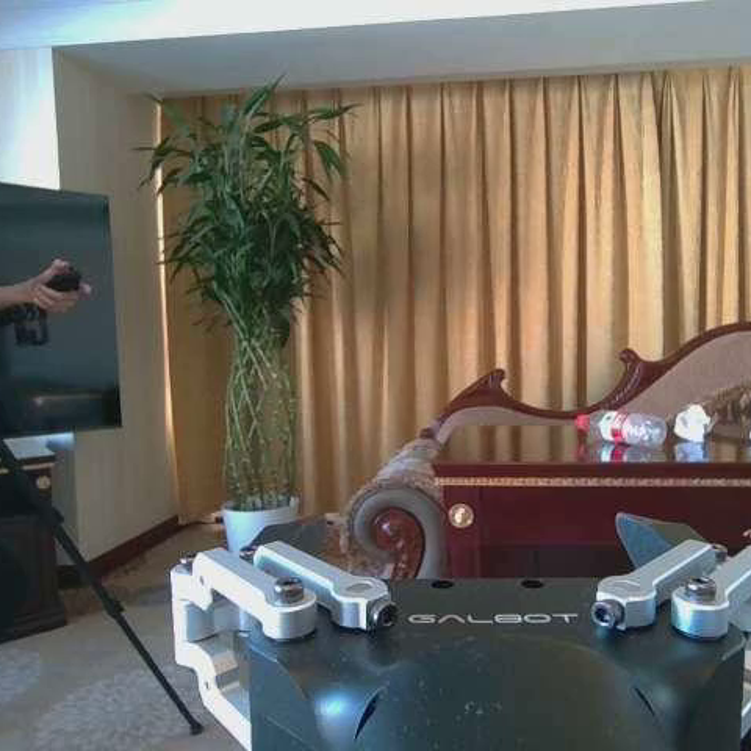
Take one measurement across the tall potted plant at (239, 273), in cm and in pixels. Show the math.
True span ≈ 140.8 cm
Edge pixels: (225, 437), (255, 91)
Span in the image = √((255 − 225)² + (437 − 91)²) = 347 px
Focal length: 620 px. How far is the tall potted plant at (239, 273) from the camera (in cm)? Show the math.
Distance = focal length × true span ÷ span in the image = 620 × 140.8 ÷ 347 = 251.6 cm
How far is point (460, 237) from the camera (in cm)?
321.3
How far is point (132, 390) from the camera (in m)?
3.046
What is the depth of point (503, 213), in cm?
318.4
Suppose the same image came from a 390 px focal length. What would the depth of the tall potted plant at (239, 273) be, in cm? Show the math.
Distance = focal length × true span ÷ span in the image = 390 × 140.8 ÷ 347 = 158.2 cm
